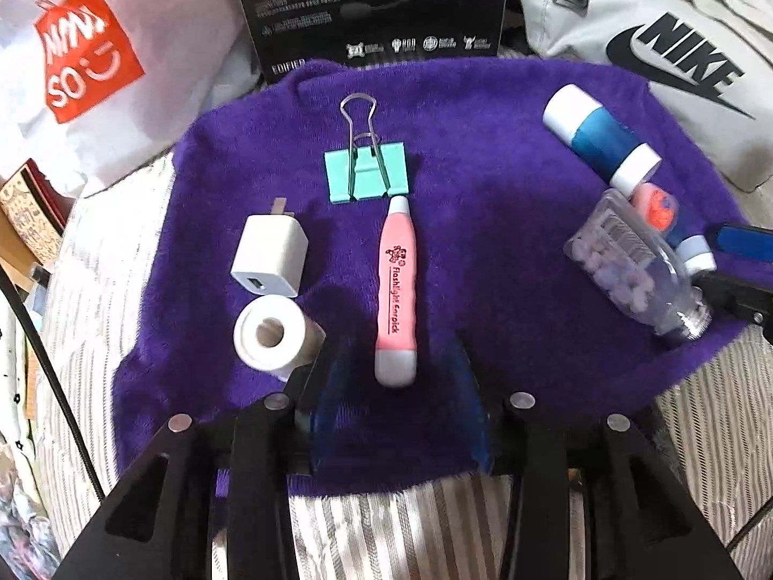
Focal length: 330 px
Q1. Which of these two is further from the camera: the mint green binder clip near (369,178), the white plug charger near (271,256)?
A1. mint green binder clip

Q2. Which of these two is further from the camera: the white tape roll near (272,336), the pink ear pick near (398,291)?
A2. pink ear pick

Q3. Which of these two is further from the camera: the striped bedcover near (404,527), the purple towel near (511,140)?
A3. purple towel

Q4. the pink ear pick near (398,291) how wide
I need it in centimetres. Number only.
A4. 1.5

